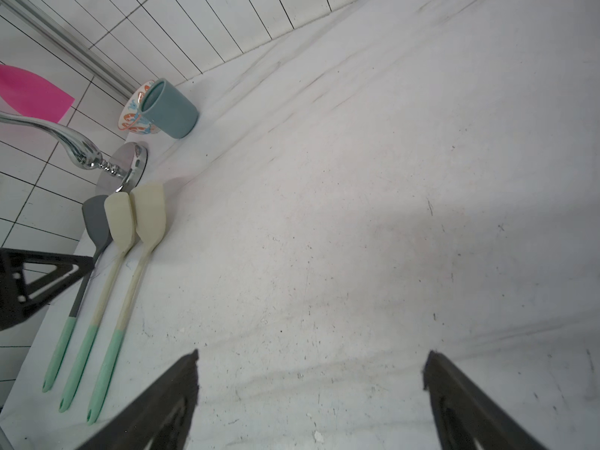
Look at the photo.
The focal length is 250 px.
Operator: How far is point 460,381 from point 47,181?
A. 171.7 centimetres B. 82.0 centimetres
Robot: B
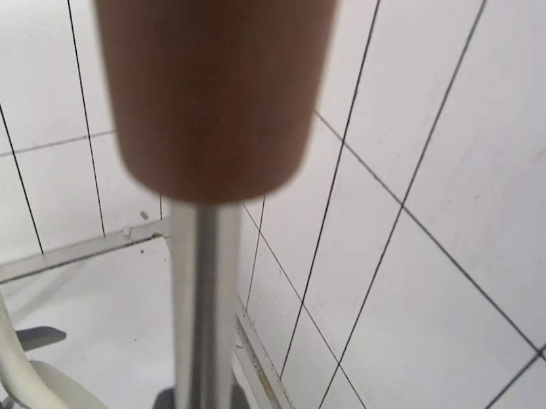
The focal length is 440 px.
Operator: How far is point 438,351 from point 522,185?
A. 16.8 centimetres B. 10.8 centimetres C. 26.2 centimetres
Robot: B
